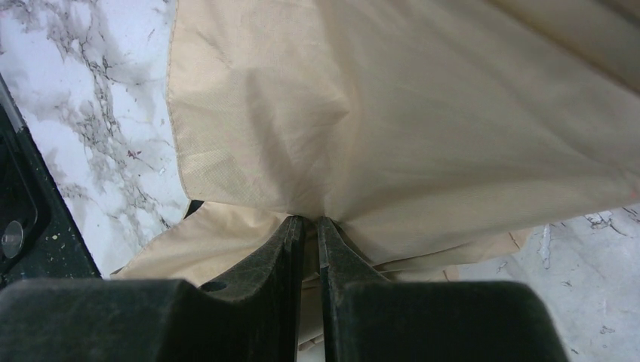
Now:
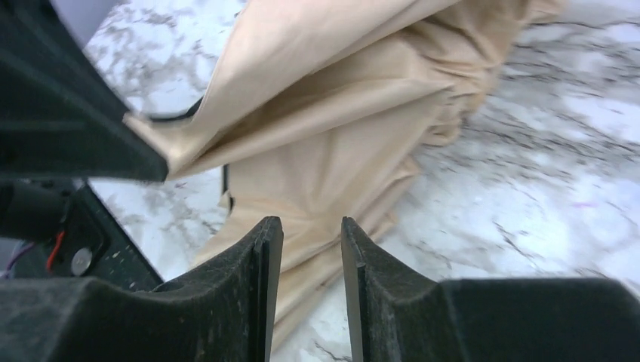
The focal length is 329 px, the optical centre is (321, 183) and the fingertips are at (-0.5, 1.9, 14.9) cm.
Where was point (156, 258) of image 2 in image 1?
[100, 255]
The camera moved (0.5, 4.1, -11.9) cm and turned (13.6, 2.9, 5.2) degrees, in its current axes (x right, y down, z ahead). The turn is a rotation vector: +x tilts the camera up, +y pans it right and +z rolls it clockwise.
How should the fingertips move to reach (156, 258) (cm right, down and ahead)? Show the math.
Same point in image 1: (100, 255)
Lens distortion: small
With the camera's turn undone = (100, 255) rotated by (-13.6, -2.9, -5.2) degrees = (64, 372)
Parallax in y = 372 − 258 = 114 px
Pixels from centre = 372 − 183 = 189 px
Depth = (focal length × move down − pixels from centre × move ahead) / parallax = (329 × 4.1 − 189 × (-11.9)) / 114 = (1348.9 − (-2249.1)) / 114 = 3598 / 114 = 31.6 cm
Right of the camera ≈ -16.1 cm
Down from the camera ≈ 7.3 cm
From the fingertips = (right, down, depth) − fingertips = (-16.1, 7.3, 31.6) − (-0.5, 1.9, 14.9) = (-15.6, 5.4, 16.7) cm
Would closing now pinch that exact spot? no
